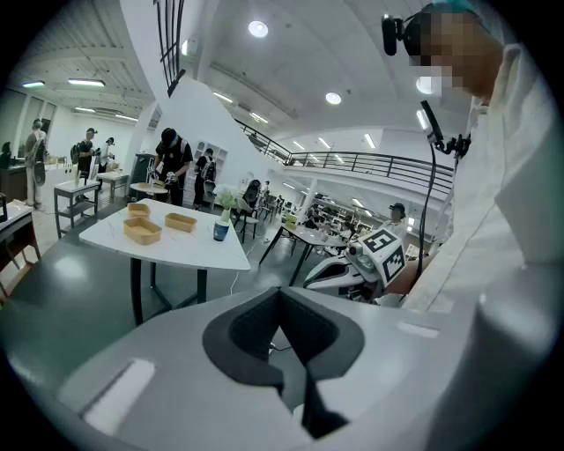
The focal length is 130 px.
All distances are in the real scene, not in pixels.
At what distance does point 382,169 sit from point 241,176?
183.73 inches

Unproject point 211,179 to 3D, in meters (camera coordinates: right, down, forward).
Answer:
(-1.540, -0.996, 2.769)

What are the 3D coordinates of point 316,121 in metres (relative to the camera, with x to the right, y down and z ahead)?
(1.717, -4.560, 5.047)

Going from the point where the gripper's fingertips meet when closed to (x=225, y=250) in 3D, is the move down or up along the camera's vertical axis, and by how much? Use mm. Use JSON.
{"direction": "down", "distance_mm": 79}

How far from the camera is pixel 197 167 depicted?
253.5 centimetres

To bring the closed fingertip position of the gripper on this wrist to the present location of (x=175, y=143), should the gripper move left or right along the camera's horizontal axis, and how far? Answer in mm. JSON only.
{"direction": "left", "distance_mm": 1311}

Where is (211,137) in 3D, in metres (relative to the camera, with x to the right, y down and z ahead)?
(-2.037, -2.569, 3.365)

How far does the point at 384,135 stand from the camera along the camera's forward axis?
3.276m

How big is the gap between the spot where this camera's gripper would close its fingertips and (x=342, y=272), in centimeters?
18.1

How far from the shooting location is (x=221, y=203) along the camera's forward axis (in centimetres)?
77.6

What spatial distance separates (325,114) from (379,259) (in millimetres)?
6436

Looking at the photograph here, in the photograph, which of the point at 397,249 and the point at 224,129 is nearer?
the point at 397,249

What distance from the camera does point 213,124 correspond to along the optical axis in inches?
128.43

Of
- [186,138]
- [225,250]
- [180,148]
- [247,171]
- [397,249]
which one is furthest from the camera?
[247,171]

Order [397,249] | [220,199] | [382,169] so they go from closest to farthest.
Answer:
[397,249] → [220,199] → [382,169]

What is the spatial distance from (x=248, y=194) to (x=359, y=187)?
3363 millimetres

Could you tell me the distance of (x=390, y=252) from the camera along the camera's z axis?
0.579 feet

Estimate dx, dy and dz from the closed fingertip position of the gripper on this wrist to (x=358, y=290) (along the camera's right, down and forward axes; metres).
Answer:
(0.139, 0.071, 0.099)

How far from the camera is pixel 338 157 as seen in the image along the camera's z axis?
458.8 cm

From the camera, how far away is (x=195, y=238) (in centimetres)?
58.5

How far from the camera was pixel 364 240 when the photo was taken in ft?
0.777

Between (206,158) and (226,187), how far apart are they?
2.497 m

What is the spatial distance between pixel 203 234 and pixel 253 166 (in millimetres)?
4514

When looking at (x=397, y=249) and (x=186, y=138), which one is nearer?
(x=397, y=249)

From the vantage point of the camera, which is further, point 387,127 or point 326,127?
point 326,127

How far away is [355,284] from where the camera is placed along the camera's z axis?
0.646 feet

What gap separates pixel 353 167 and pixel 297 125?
3862mm
